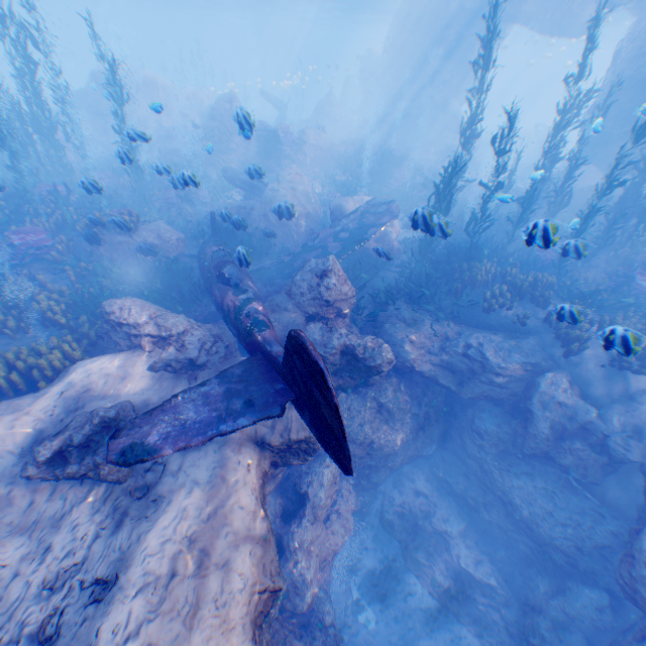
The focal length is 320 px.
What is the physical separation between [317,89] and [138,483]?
2769 inches

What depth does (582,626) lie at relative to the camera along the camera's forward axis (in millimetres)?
7926

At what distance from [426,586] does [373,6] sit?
50.9 metres

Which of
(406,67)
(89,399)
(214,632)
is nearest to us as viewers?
(214,632)

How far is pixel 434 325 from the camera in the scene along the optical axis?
34.0ft

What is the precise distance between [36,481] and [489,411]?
11.0 m

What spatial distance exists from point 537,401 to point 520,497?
3026mm

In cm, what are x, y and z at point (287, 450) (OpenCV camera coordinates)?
(-71, 252, 638)

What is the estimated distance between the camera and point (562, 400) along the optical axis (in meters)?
8.64

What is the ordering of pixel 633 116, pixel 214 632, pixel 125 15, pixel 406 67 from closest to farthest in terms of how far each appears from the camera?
pixel 214 632
pixel 633 116
pixel 406 67
pixel 125 15

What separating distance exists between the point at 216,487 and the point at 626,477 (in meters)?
10.0

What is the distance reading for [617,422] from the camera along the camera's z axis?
27.0 ft

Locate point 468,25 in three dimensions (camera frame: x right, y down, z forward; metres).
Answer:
(10.20, -20.78, 22.58)

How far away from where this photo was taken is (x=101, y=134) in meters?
25.2

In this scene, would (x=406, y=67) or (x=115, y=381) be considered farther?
(x=406, y=67)

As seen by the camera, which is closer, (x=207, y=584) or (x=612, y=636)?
(x=207, y=584)

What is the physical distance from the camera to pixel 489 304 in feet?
33.0

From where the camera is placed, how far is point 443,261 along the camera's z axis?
1243 cm

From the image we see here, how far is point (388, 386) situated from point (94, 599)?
7731 millimetres

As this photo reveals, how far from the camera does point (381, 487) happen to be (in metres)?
13.3

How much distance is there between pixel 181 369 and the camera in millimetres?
7336

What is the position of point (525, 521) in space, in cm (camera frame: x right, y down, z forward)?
(589, 577, 940)

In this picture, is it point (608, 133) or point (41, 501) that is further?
point (608, 133)
